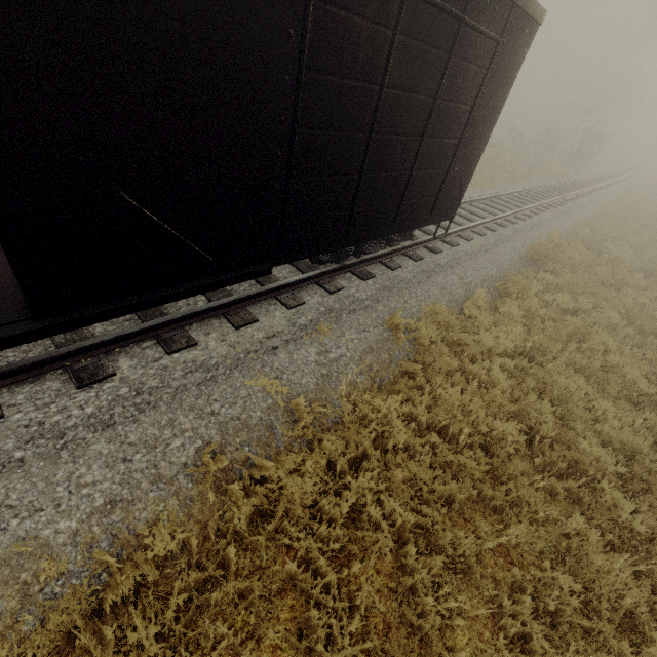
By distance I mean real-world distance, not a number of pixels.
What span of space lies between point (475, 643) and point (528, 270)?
31.1 feet

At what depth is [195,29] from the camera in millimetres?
2443

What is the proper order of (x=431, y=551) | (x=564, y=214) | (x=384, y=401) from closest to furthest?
1. (x=431, y=551)
2. (x=384, y=401)
3. (x=564, y=214)

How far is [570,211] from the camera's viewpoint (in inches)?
690

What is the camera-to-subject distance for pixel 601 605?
141 inches

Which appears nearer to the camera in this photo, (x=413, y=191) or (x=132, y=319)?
(x=132, y=319)

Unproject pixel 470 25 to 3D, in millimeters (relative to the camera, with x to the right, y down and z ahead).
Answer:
(1932, -4123, 4465)

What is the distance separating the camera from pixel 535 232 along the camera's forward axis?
43.3ft

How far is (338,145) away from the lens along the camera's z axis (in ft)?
13.4

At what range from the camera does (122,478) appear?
3.29 meters

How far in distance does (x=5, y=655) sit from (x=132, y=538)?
3.21 feet

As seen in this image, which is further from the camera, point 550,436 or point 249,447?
point 550,436

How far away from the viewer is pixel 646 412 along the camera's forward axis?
6117 millimetres

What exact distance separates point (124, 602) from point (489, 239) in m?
12.0

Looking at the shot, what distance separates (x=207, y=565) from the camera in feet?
10.5

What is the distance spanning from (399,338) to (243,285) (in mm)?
3008

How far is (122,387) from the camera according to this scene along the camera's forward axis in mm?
3930

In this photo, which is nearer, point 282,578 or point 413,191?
point 282,578

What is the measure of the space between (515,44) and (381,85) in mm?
3508

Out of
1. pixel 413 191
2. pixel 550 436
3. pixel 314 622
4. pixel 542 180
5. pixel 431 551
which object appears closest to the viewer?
pixel 314 622

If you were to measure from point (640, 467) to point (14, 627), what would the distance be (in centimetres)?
726

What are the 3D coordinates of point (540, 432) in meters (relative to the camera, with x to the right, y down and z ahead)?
(3.40, 1.67, 5.27)

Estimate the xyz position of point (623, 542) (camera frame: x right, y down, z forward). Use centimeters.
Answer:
(360, 261, 401)
